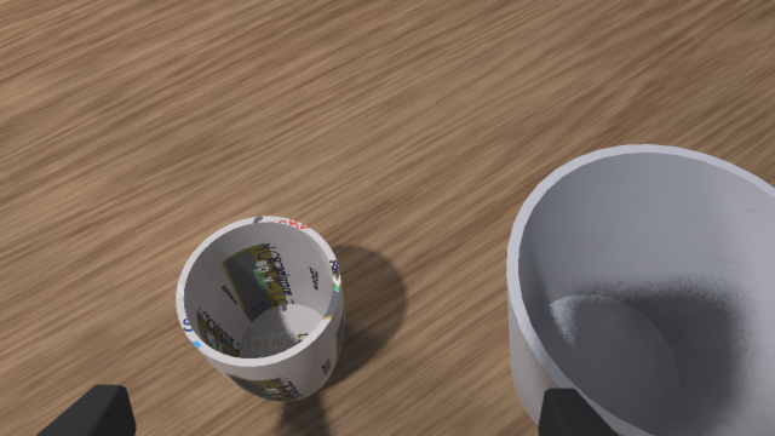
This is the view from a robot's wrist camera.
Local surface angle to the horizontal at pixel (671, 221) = 80 deg
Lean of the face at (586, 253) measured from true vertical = 11 deg
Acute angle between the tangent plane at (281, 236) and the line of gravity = 1 deg
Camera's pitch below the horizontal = 59 deg
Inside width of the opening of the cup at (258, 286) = 1.7 inches
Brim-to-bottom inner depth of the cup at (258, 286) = 2.1 inches
